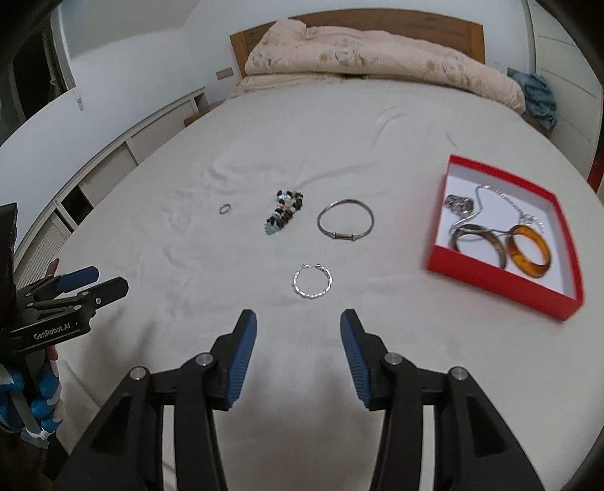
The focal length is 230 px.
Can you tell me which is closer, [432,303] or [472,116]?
[432,303]

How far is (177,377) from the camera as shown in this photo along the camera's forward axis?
2.72 inches

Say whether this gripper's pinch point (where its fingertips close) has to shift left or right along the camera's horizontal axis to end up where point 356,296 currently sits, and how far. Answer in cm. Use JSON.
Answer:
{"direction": "right", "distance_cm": 5.1}

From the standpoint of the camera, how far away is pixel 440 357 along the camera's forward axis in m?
0.149

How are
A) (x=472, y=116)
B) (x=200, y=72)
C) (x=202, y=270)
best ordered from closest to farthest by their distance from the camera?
(x=202, y=270) < (x=472, y=116) < (x=200, y=72)

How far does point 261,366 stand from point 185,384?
0.127 m

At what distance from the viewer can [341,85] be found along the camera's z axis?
0.854 meters

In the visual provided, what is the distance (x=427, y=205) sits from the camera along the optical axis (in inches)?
10.27

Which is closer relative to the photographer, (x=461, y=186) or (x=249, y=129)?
(x=461, y=186)

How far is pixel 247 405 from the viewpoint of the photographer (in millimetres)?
155

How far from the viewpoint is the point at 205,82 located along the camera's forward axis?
4.970ft

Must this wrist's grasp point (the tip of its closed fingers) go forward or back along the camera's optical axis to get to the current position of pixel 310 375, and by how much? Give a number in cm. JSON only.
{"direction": "forward", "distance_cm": 3.6}

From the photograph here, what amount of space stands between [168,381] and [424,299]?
20.0 cm

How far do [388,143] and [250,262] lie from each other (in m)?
0.345

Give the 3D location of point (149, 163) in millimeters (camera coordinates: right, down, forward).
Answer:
(-543, -330, 669)

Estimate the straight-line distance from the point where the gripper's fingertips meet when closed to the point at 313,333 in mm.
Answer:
67

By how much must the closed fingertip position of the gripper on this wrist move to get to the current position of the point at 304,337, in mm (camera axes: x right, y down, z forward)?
(3, 33, 59)

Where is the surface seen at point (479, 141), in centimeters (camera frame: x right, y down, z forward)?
(41.3, -26.0, 36.3)

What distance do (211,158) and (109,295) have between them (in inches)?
17.83

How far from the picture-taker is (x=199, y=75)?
57.07 inches

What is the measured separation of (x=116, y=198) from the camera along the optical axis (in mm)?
545

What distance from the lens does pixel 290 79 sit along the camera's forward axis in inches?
40.45

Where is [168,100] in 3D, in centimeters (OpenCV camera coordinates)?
(-99.4, -117.1, 126.1)

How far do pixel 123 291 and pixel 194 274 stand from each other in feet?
0.347

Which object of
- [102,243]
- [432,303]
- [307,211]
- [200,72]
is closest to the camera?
[432,303]

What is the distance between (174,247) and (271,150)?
28.2 cm
